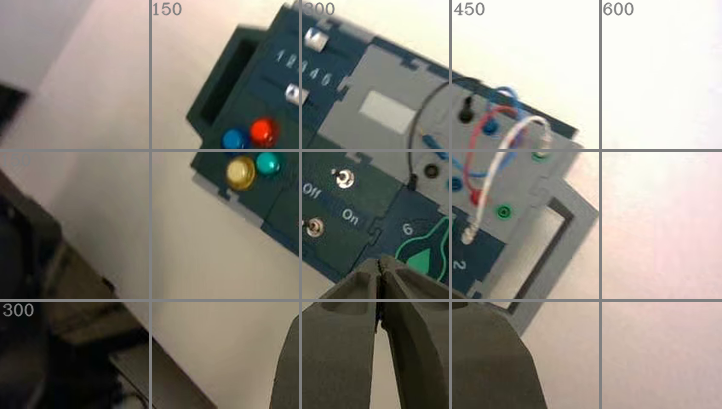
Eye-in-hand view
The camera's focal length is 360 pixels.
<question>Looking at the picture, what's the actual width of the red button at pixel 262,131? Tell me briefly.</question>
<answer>Best guess: 1.1 inches.</answer>
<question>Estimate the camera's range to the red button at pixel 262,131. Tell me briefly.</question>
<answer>14.0 inches from the camera.</answer>
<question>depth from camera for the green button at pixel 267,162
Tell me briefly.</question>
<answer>13.8 inches.</answer>
